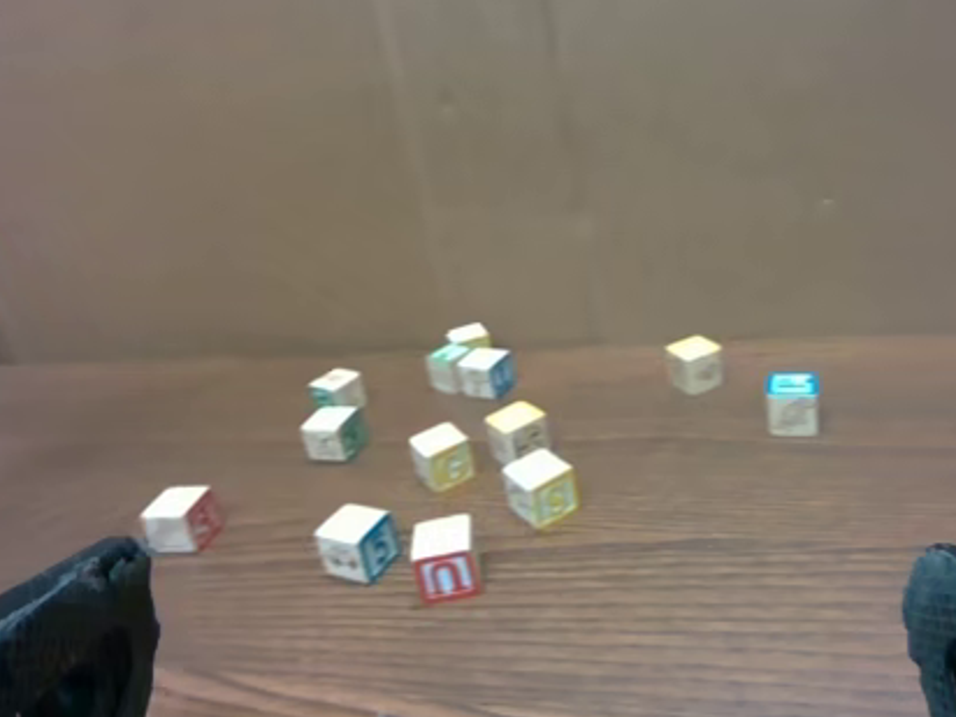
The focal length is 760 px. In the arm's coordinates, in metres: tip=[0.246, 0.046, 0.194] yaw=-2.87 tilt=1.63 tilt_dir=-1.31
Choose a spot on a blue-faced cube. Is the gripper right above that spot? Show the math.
Blue-faced cube: pixel (794, 390)
Spot straight below the gripper: below the image
Gap right in the image ≈ 0.127 m
Gap up in the image ≈ 0.347 m
Image right, in the arm's axes = (cos(yaw), sin(yaw)) = (cos(-2.87), sin(-2.87)) = (-0.963, -0.268)
Image up, in the arm's axes = (-sin(yaw), cos(yaw)) = (0.268, -0.963)
Move = gap right × image right + gap up × image up = 0.127 × (-0.963, -0.268) + 0.347 × (0.268, -0.963) = (-0.029, -0.368) m
New position = tip + move = (0.246, 0.046) + (-0.029, -0.368) = (0.217, -0.322) m
Distance to move = √((-0.029)² + (-0.368)²) = 0.369 m
Lined up (within 0.02 m)? 0.369 ≥ 0.02, so no
